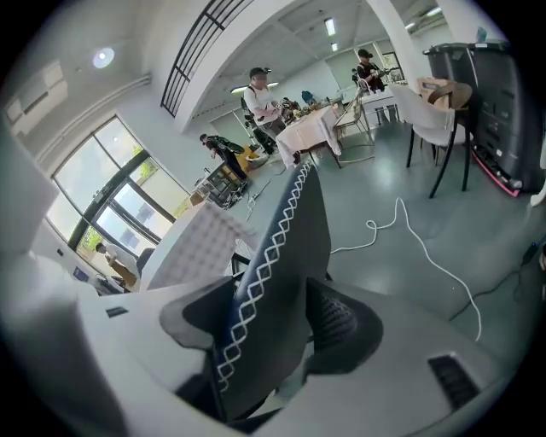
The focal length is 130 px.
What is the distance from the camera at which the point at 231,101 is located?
172.76 inches

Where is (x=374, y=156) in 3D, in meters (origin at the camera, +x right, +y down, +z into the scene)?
(1.207, -0.706, 1.191)

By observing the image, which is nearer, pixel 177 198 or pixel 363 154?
pixel 363 154

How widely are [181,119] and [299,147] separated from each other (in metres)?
4.079

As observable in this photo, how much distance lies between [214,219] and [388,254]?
110.5 cm

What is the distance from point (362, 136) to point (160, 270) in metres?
2.801

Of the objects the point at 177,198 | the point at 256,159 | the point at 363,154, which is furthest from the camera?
the point at 256,159

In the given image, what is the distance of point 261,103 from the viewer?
1.386m

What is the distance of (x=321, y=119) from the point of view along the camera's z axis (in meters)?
1.038

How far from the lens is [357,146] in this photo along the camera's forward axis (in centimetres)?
152.1

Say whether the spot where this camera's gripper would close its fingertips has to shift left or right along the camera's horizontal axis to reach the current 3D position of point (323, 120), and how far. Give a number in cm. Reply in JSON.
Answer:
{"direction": "right", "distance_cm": 51.7}

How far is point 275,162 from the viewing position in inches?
122.58

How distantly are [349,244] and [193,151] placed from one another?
4944 mm

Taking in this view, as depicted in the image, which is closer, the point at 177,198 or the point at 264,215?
the point at 264,215

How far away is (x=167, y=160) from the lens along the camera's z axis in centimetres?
314.6

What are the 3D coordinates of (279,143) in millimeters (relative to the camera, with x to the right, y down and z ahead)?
(90, -907, 1471)

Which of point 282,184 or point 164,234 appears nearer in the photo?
point 282,184

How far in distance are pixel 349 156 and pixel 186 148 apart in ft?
15.192

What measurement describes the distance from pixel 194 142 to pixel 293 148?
4076mm

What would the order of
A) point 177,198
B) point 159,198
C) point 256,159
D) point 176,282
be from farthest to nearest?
point 256,159 → point 177,198 → point 159,198 → point 176,282

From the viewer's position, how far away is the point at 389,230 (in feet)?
2.252

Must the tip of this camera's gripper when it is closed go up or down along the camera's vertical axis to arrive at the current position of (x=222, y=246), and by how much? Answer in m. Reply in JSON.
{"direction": "down", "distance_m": 0.139}

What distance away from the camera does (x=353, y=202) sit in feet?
3.317

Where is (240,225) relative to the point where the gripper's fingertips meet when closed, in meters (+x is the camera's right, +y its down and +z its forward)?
(-0.203, 0.006, 0.721)

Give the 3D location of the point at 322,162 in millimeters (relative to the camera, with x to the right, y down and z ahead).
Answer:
(734, -797, 1740)

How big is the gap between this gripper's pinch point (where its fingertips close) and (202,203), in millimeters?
767

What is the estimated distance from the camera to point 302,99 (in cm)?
459.6
